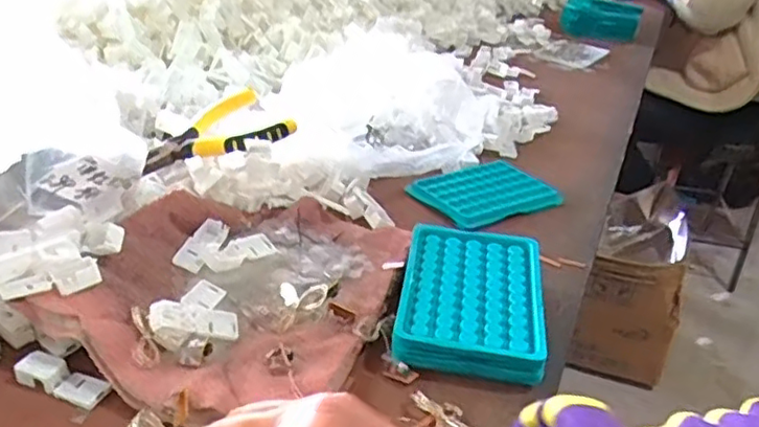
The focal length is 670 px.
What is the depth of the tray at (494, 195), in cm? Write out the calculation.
Edges: (405, 189), (563, 200)
Real size ≈ 15.4 cm
Apparent size = √((563 - 405)² + (200 - 189)²) = 158 px
Distance = focal length × real size / apparent size = 670 × 15.4 / 158 = 65.3 cm
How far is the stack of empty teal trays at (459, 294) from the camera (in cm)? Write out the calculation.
Edges: (470, 231), (470, 376)
Real size ≈ 10.2 cm
Apparent size = 376 - 231 = 145 px
Distance = focal length × real size / apparent size = 670 × 10.2 / 145 = 47.1 cm
